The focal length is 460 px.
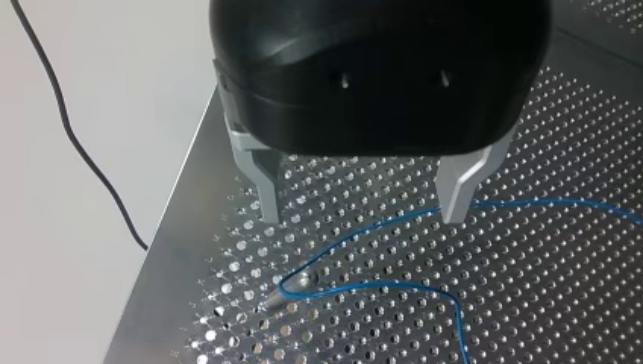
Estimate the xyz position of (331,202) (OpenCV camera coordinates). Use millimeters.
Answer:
(5, 6, 450)

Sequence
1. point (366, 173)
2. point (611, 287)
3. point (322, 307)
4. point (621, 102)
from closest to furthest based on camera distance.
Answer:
1. point (322, 307)
2. point (366, 173)
3. point (611, 287)
4. point (621, 102)

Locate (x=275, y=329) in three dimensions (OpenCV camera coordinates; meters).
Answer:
(-0.045, 0.116, 0.402)

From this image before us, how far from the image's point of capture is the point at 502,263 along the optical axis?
1.575 ft

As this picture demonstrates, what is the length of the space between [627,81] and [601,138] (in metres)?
0.110

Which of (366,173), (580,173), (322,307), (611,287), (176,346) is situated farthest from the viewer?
(580,173)

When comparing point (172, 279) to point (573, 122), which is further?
point (573, 122)

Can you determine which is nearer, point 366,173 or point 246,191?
point 246,191

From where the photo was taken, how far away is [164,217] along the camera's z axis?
0.405 metres

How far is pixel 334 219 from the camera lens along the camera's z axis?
17.56 inches

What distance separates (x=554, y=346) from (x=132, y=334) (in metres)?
0.400

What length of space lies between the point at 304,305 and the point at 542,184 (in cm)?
30.7

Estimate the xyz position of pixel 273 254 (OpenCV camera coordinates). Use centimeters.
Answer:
(-4.8, 5.3, 42.1)

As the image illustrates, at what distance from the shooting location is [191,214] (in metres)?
0.412

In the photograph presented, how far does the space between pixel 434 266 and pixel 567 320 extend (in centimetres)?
15.7

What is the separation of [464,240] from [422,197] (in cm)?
6.2

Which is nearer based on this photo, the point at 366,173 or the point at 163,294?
the point at 163,294

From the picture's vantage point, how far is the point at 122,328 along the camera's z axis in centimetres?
37.2

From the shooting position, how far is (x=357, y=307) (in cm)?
42.8

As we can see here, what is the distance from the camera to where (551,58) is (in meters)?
0.585

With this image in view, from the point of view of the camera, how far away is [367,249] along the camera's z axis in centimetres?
44.6

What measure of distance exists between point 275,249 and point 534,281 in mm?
276

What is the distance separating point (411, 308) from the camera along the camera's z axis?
1.454 feet
